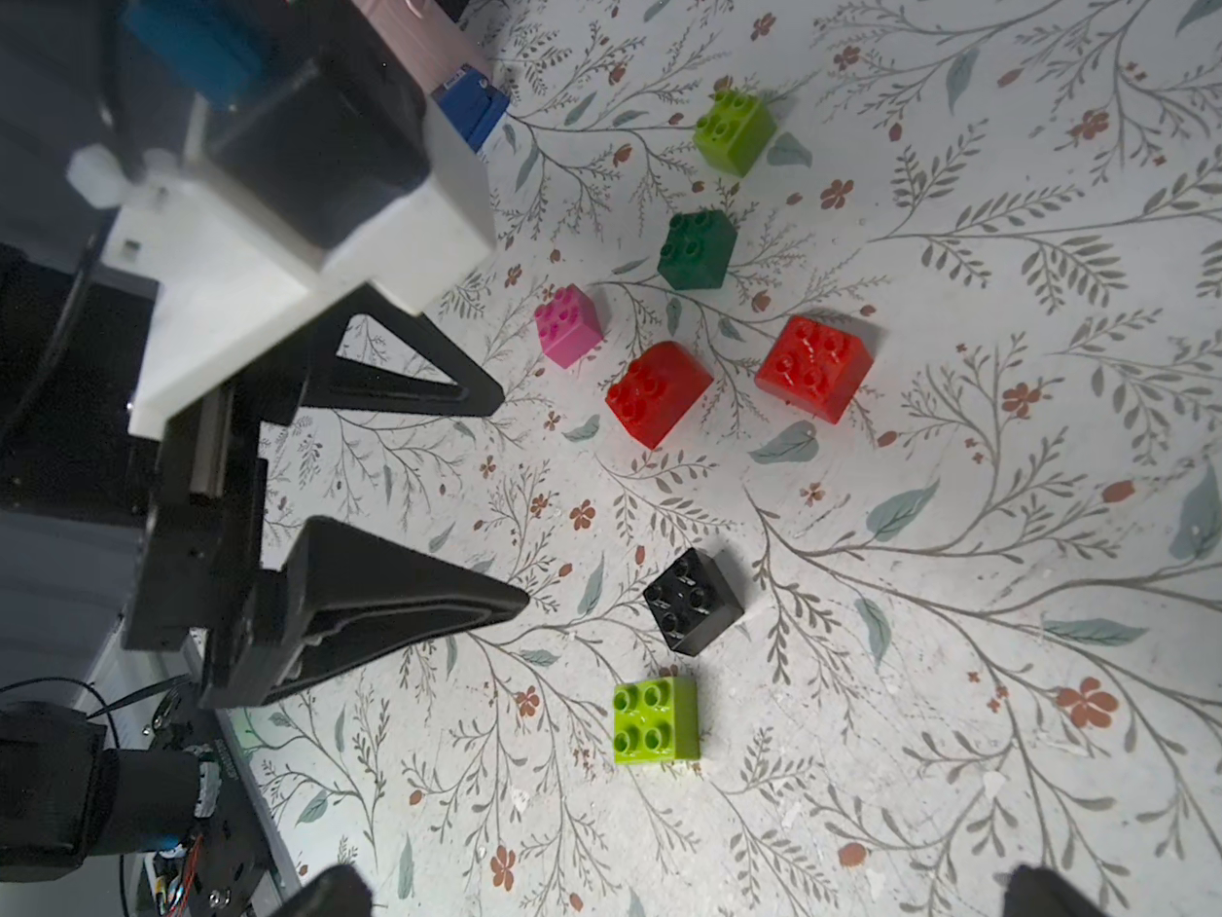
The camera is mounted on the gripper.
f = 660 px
- Looking through the camera, how would the red lego brick at (816, 364) have to move, left/right, up/down and forward/back, to end up at the lime green brick at (655, 709)?
A) right by 7.0 cm, up by 13.8 cm, back by 1.0 cm
B) right by 7.0 cm, down by 13.8 cm, back by 1.0 cm
C) left by 7.0 cm, down by 13.8 cm, back by 1.0 cm
D) left by 7.0 cm, up by 13.8 cm, back by 1.0 cm
- C
- Is the lime green brick at (655, 709) wider than a width of 2 cm?
A) No
B) Yes
- B
- Would the robot find the red lego brick at (816, 364) narrow enough for its fingers, which open to 2 cm?
A) Yes
B) No
- B
